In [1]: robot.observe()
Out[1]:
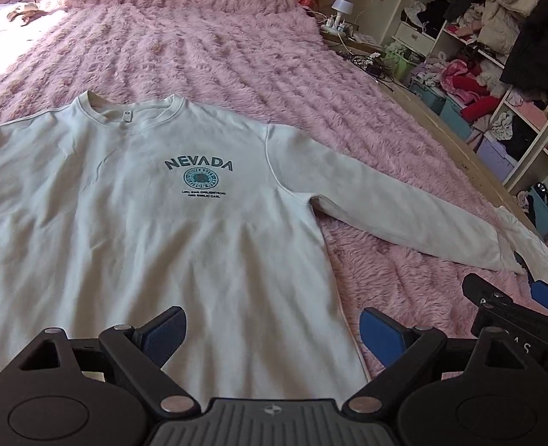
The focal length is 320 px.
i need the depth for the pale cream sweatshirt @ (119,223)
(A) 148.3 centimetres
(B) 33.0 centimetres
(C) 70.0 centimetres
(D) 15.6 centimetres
(B)
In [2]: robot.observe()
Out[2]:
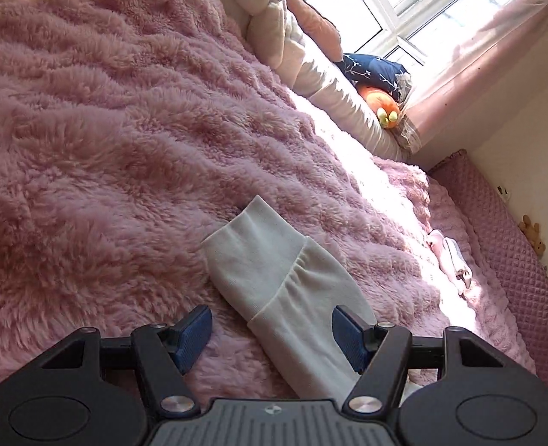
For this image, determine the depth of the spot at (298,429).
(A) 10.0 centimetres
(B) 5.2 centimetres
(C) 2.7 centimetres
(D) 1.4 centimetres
(B)
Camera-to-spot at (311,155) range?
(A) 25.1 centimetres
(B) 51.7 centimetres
(B)
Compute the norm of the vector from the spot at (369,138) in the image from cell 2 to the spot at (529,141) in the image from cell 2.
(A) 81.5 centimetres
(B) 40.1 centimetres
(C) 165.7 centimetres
(C)
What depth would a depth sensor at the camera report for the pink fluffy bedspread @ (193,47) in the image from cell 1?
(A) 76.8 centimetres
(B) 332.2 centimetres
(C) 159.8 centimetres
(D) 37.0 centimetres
(A)
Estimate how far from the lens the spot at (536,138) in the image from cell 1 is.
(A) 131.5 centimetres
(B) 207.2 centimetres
(A)
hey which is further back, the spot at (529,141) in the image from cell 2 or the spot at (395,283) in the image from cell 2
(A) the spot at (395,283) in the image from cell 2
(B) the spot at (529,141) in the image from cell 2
(B)
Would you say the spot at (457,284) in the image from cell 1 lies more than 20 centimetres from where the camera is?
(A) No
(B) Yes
(B)
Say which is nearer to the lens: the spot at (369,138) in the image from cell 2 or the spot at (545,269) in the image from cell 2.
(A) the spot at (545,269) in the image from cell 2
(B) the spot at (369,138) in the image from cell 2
(B)
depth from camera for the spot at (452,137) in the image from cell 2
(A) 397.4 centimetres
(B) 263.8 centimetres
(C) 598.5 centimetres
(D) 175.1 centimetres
(D)
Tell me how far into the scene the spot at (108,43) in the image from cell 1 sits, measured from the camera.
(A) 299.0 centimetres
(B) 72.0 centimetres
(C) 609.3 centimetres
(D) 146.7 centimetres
(B)
